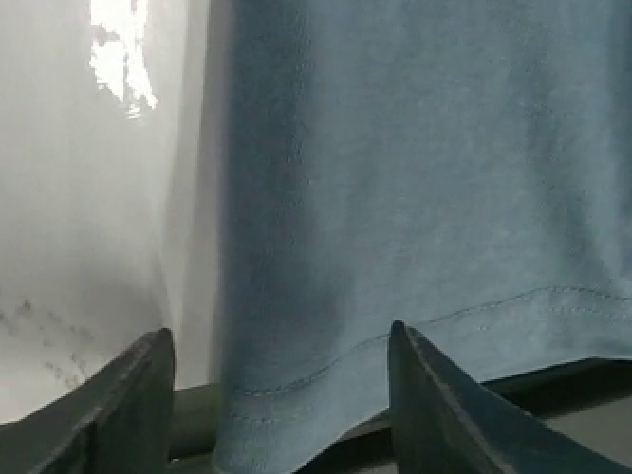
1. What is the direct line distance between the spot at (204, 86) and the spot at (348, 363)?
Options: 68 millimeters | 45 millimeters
68 millimeters
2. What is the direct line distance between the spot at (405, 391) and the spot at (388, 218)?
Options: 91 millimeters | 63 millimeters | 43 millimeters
43 millimeters
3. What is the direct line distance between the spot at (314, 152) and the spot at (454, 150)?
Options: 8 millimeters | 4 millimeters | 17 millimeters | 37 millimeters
37 millimeters
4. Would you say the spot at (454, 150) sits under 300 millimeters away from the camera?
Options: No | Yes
Yes
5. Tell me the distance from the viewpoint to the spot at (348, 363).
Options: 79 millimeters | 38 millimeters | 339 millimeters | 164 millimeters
164 millimeters
